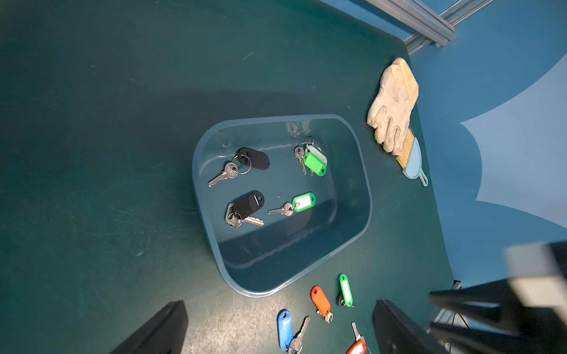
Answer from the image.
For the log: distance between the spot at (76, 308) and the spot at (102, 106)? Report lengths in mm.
Around 168 mm, point to point.
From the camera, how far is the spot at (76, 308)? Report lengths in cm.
Somewhere near 16.5 cm.
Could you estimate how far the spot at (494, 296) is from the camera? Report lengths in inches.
About 7.7 in.
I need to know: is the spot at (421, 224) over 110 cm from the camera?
No
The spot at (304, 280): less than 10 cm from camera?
No
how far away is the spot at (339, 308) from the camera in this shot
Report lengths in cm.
33.1 cm.
